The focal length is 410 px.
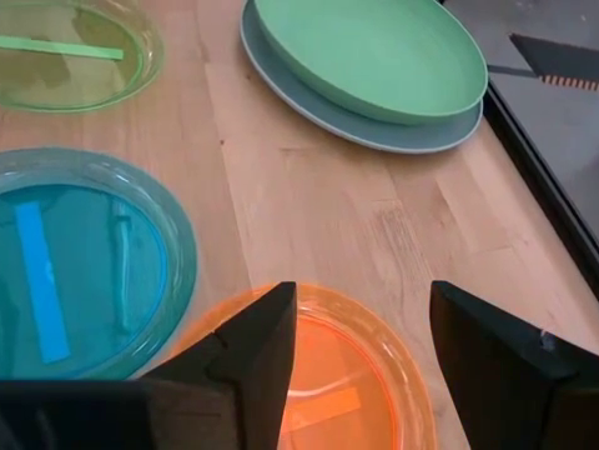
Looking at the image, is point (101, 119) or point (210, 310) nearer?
point (210, 310)

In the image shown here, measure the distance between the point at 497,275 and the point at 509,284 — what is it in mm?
12

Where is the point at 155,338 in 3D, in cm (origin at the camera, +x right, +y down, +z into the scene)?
(-7.8, 6.1, 22.3)

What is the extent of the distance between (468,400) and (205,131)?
0.926ft

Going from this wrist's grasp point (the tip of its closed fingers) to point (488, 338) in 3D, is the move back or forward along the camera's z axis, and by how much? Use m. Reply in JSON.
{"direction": "back", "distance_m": 0.036}

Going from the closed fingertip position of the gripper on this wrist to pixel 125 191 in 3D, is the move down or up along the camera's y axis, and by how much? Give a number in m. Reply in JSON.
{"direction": "up", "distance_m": 0.041}

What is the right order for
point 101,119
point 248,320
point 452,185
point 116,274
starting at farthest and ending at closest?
1. point 452,185
2. point 101,119
3. point 116,274
4. point 248,320

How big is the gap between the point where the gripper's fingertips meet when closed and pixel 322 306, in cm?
15.8

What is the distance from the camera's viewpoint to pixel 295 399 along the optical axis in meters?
0.229

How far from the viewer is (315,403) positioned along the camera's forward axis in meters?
0.231

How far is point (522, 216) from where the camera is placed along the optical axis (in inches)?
14.54

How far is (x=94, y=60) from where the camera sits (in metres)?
0.326

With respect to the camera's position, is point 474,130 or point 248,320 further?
point 474,130

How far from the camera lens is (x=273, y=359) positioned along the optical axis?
77 millimetres

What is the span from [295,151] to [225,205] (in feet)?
0.267

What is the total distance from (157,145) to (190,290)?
0.118 m

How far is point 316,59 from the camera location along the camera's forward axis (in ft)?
1.292

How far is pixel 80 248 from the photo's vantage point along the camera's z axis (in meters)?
0.243

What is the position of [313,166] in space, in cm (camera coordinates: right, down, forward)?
(1.2, -4.7, 33.0)

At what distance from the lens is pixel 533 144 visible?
1.330 feet

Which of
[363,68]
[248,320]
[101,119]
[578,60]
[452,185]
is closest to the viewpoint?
[248,320]

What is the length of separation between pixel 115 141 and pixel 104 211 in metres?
0.060

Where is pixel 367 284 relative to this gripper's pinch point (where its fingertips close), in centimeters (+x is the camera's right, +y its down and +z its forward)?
(3.2, 2.2, 17.6)

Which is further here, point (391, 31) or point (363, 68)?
point (391, 31)

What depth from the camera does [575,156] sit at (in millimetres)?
2059

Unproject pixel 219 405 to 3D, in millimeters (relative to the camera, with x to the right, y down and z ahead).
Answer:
(-10, 23, 51)

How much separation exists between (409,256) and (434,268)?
0.071 feet
